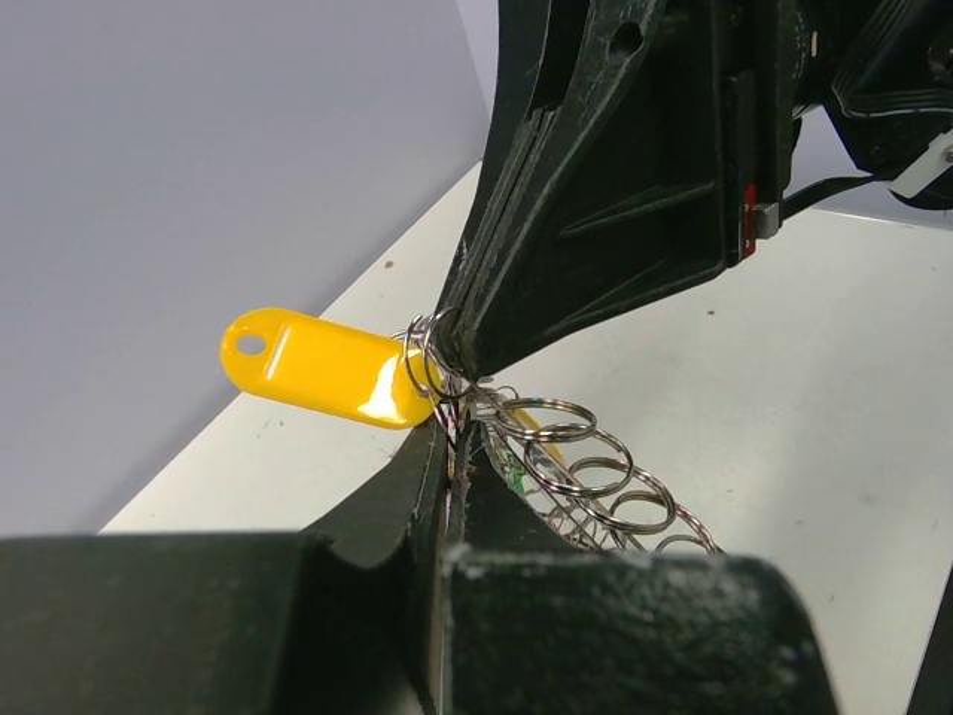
claw tip to the yellow key at <286, 356> distance (centimetres) = 4.5
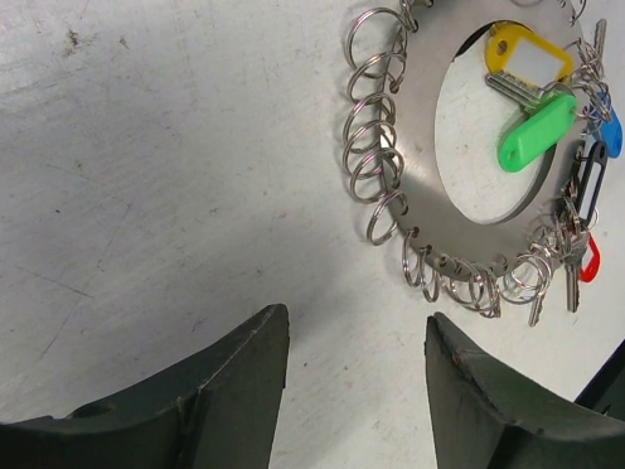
claw tip to the green tag distance (centimetres) = 14.2
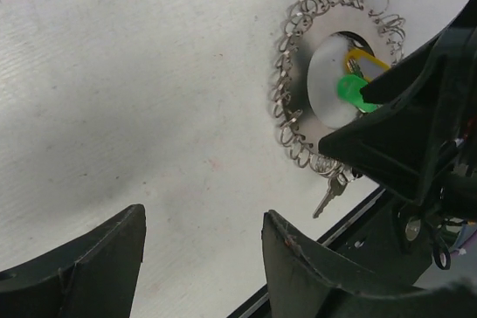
claw tip to the green tag distance (centimetres) = 22.8
